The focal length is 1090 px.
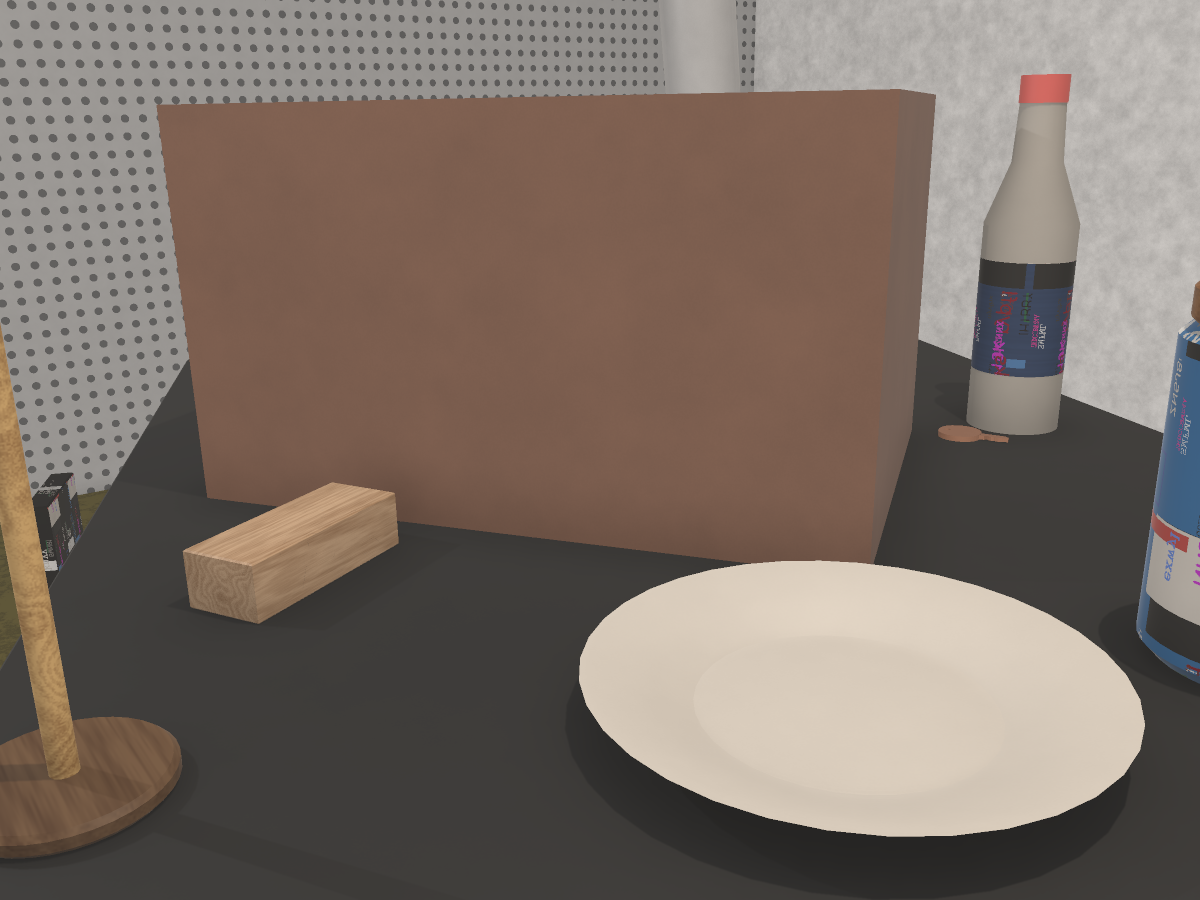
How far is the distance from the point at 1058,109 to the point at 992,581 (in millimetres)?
346

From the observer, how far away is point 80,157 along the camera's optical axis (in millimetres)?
3270

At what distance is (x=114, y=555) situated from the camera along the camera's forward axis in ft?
1.828

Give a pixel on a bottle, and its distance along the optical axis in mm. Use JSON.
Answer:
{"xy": [1026, 273], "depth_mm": 705}

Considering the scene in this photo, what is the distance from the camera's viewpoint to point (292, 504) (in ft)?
1.776

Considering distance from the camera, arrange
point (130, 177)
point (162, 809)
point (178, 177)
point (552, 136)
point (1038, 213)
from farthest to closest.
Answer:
point (130, 177), point (1038, 213), point (178, 177), point (552, 136), point (162, 809)

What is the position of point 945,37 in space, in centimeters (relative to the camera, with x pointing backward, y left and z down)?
(-384.4, -121.9, -145.6)

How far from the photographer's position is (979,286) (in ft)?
2.421

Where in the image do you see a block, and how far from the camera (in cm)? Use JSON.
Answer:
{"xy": [290, 551], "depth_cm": 49.1}

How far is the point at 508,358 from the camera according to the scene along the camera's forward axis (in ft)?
1.795

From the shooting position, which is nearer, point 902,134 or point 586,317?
point 902,134

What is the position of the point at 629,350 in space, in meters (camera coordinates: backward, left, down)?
(-0.524, -0.014, -0.048)

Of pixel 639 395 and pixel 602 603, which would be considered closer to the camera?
pixel 602 603

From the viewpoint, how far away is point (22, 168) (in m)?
3.191

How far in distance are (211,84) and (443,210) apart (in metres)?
3.281

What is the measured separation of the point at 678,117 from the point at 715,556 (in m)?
0.209

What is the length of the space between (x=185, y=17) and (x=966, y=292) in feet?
9.133

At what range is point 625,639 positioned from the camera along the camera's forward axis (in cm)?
42.5

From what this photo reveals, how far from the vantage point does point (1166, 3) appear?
10.521ft
